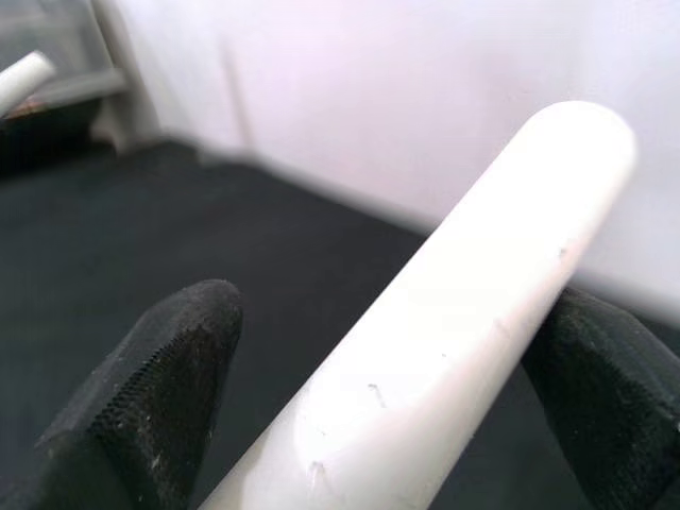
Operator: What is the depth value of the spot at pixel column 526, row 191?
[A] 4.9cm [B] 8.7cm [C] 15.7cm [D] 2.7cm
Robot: [B] 8.7cm
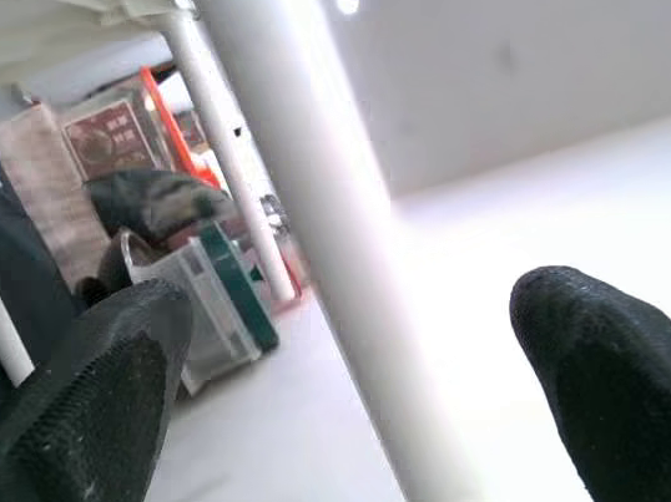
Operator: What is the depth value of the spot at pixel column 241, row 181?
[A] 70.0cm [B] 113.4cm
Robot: [A] 70.0cm
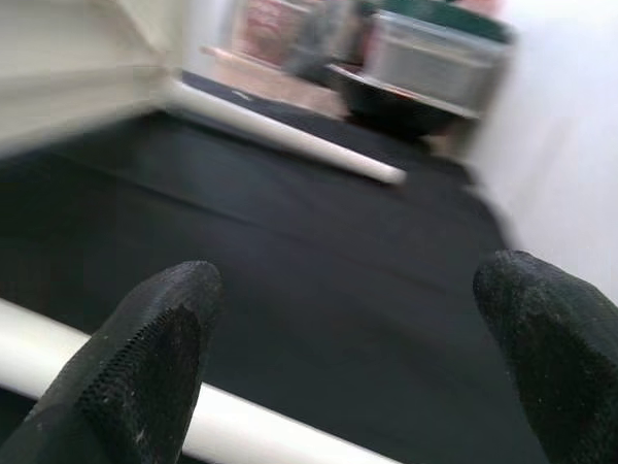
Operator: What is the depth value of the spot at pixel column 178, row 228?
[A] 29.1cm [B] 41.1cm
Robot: [B] 41.1cm
